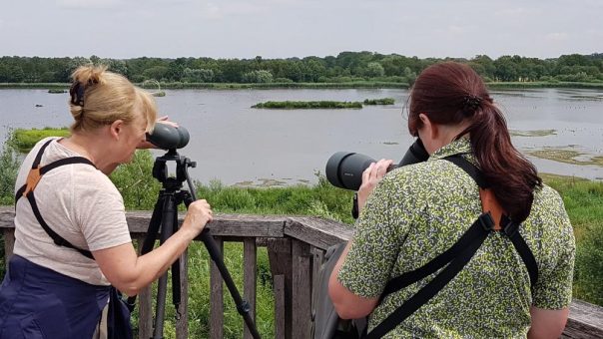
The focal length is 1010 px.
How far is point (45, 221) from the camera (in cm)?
238.9
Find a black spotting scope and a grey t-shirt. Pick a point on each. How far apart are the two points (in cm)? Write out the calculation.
Black spotting scope: pixel (358, 163), depth ≈ 241.4 cm
Grey t-shirt: pixel (69, 215), depth ≈ 235.9 cm
Difference across the image ≈ 69.0 cm
Depth difference = 241.4 - 235.9 = 5.5 cm
Straight-line distance = √(difference across the image² + depth difference²) = √(69.0² + 5.5²) = 69.2 cm
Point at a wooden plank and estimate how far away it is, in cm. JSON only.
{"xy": [314, 275], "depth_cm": 296.3}
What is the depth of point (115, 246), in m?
2.37
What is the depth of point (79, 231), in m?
2.38
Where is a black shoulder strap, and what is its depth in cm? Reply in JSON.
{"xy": [505, 220], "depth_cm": 208.9}
